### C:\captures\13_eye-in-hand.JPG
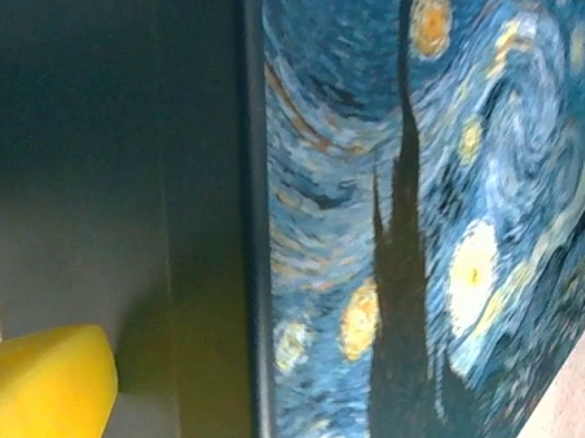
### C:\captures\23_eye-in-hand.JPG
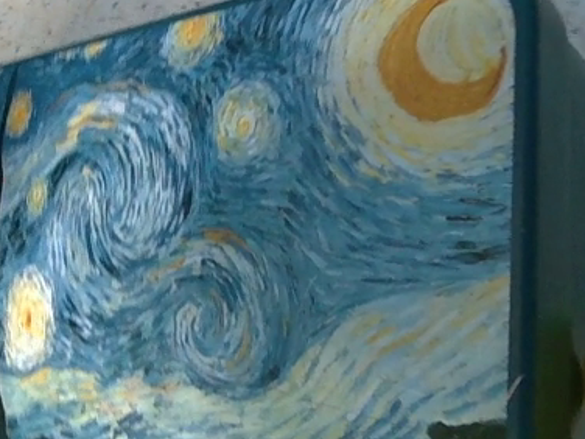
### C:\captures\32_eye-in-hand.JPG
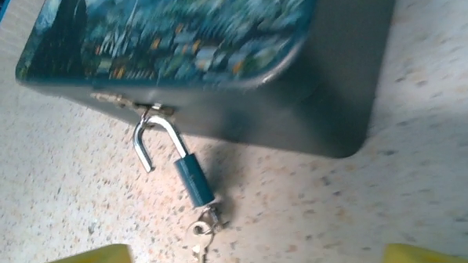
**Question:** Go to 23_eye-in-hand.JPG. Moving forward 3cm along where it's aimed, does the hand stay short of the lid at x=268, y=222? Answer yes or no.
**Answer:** no

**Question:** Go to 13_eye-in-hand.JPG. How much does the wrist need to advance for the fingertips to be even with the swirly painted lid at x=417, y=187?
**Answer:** 1.7cm

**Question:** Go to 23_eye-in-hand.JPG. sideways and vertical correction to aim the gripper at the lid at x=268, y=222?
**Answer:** left: 0.2cm; up: 1.5cm

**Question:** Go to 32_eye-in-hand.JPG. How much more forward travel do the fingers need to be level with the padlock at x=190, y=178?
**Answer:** 5.1cm

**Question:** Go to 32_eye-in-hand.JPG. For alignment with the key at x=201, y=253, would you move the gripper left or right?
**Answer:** left

